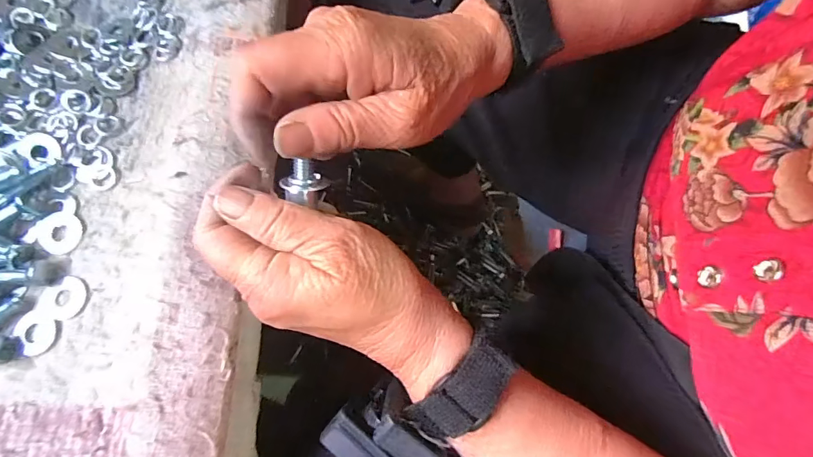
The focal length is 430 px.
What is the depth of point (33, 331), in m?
0.211
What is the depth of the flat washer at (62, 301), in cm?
21.8
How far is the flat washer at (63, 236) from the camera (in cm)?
22.8
